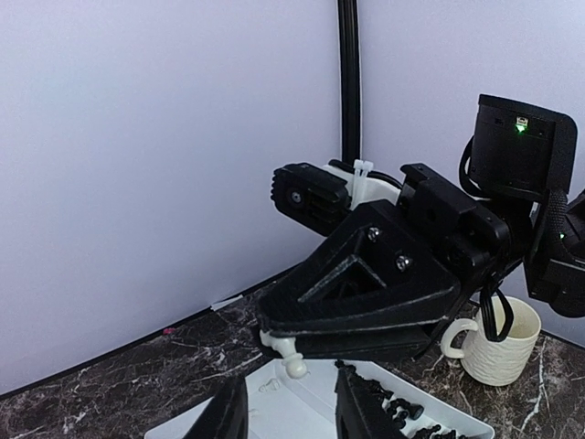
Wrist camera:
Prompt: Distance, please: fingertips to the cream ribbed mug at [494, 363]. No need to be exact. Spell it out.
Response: Thirty-five centimetres

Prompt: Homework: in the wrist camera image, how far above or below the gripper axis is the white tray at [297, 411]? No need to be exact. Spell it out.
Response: Twenty-five centimetres down

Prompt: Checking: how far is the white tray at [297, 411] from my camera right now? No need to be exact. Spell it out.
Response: Thirty-two centimetres

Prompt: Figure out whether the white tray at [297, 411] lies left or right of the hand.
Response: Right

